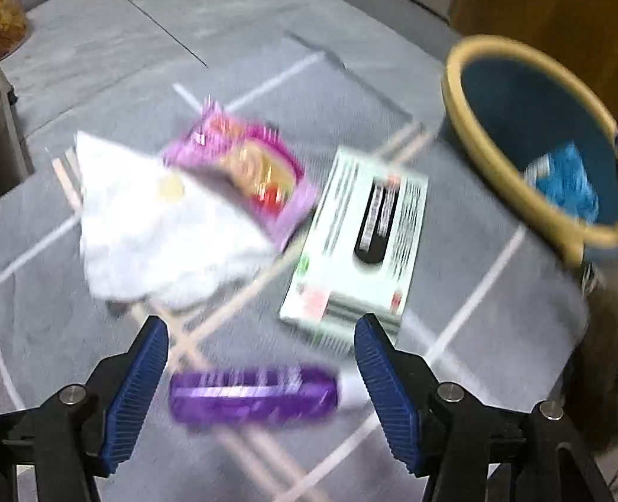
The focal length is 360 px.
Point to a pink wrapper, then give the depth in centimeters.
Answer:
(257, 165), 21.2 centimeters

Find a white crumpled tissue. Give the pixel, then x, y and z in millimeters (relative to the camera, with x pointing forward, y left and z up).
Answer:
(157, 230), at (220, 98, 13)

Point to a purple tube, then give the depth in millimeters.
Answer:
(251, 393), 171 millimeters

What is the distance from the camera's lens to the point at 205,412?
0.166 m

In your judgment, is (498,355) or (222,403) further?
(498,355)

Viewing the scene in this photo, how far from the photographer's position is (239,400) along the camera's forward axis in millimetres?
169

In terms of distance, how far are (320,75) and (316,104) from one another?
41 mm

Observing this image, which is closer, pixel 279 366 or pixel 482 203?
pixel 279 366

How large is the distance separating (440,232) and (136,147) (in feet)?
0.801

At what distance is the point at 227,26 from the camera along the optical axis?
0.704 metres

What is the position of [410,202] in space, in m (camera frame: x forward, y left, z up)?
(0.240, -0.070, 0.032)

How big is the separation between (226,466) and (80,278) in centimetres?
15.8

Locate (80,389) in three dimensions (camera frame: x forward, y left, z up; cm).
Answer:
(6.6, 5.1, -3.3)

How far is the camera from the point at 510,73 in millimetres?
351

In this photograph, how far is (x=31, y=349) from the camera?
0.616 feet

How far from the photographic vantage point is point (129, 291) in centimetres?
20.7

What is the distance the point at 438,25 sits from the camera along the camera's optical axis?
63.7cm

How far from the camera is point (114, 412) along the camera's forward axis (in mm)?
65

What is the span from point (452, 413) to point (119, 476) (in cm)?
19.8
